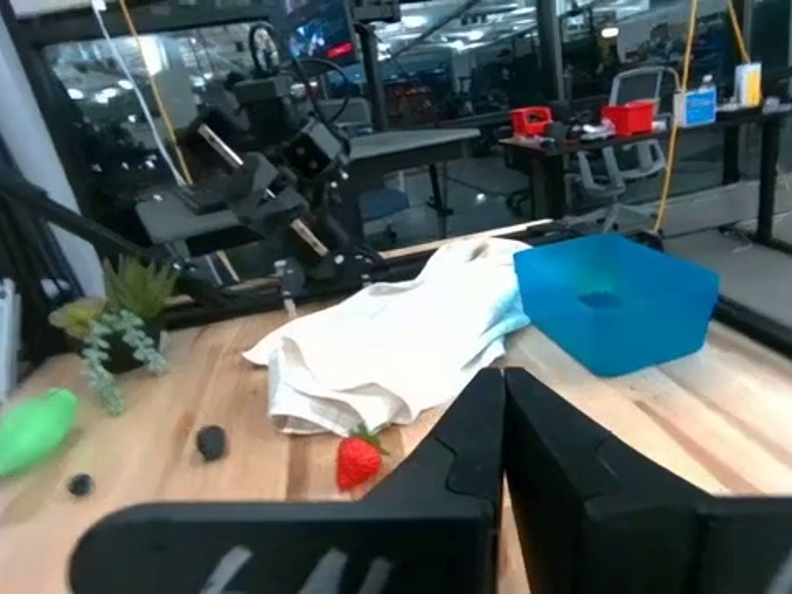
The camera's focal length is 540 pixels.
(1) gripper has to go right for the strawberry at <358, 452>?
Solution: no
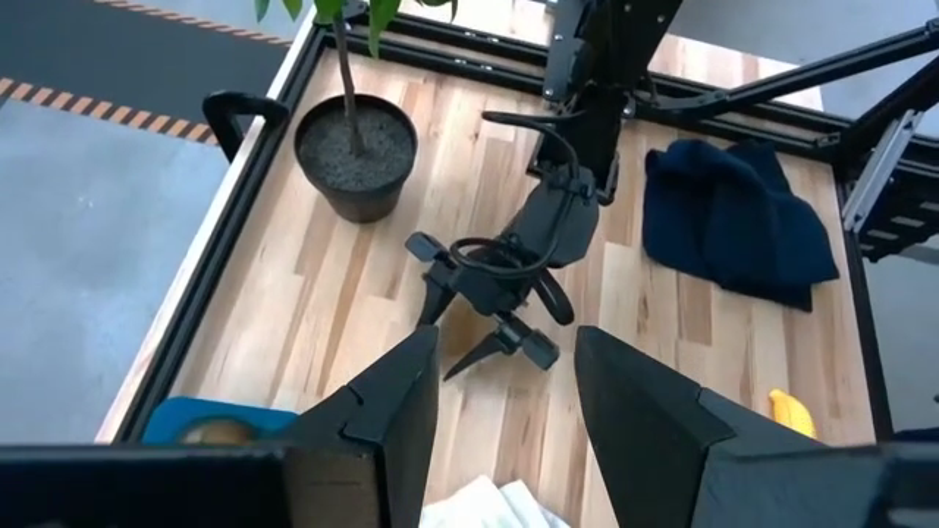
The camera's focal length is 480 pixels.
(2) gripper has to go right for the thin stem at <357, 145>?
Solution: no
